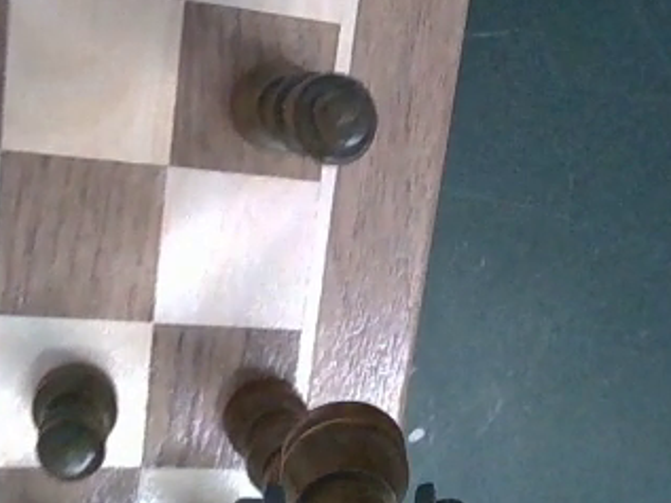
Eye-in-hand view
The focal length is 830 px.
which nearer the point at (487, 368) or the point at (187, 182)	point at (187, 182)
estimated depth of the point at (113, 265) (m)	0.158
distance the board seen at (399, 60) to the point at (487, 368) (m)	0.087
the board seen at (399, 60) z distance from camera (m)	0.164
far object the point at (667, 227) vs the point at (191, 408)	point at (667, 227)
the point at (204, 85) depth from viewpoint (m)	0.156
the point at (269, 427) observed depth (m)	0.162
